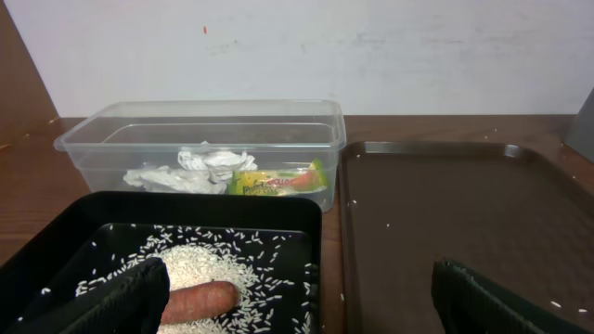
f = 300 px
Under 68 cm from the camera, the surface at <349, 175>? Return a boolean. true
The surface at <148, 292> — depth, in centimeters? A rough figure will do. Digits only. 8
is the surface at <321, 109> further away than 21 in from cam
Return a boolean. false
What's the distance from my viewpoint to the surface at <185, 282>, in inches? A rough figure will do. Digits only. 11
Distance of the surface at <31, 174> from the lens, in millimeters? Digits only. 457
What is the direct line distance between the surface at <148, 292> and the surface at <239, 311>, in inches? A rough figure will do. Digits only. 8
